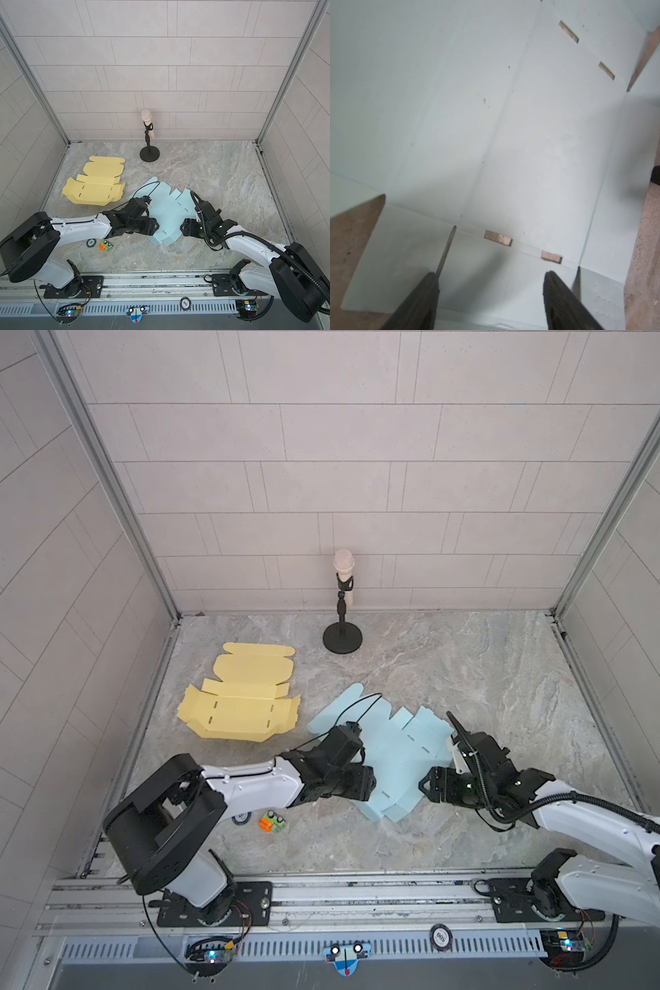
**Question:** Which side of the fingers is the blue paper box near (x=464, y=114) on, and how far over? Reply in plain English.
**Answer:** Centering the tool tip on the blue paper box near (x=464, y=114) calls for a sideways translation of 14 mm to the left.

**Question:** wrist cam says up or down from the gripper axis for the blue paper box near (x=464, y=114)? Reply in plain English.
**Answer:** In image space, the end effector points at the blue paper box near (x=464, y=114) after moving up.

**Question:** Along the approach vector, what's the offset from the TCP to the blue paper box near (x=464, y=114)? Reply in plain English.
**Answer:** The blue paper box near (x=464, y=114) lies ahead of the gripper tips, along the gripper axis, by 46 mm.

